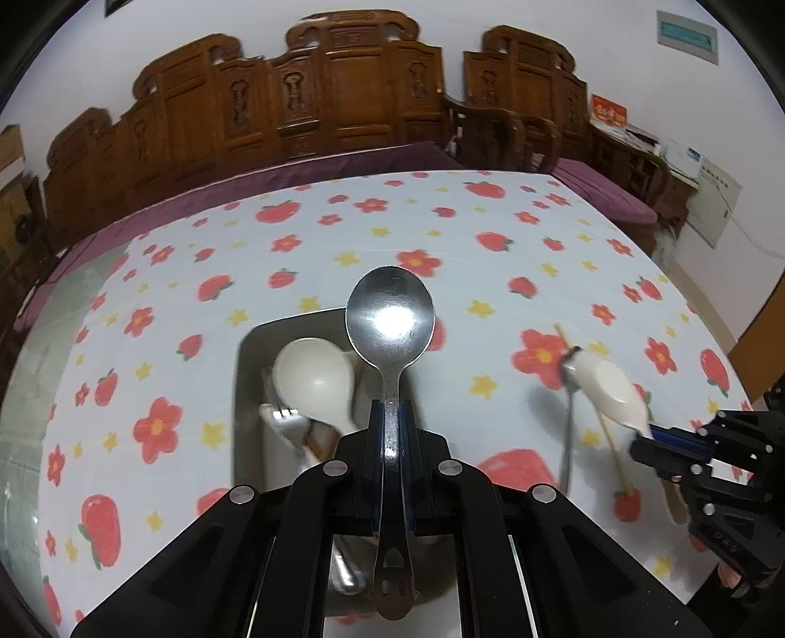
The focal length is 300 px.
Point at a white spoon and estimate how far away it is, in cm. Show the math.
Position in the image: (312, 373)
Endpoints: (276, 389), (353, 384)
Size in the image = √((353 - 276)² + (389 - 384)²) = 77 px
Real size ≈ 5.8 cm
Distance from the camera = focal length · real size / size in the image = 300 · 5.8 / 77 = 22.6 cm
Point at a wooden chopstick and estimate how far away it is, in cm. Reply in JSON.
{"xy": [557, 326], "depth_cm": 29.3}
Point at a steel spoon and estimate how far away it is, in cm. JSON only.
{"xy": [391, 317], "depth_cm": 14.2}
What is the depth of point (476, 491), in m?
0.070
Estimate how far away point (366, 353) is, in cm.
14.1
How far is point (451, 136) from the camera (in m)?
0.973
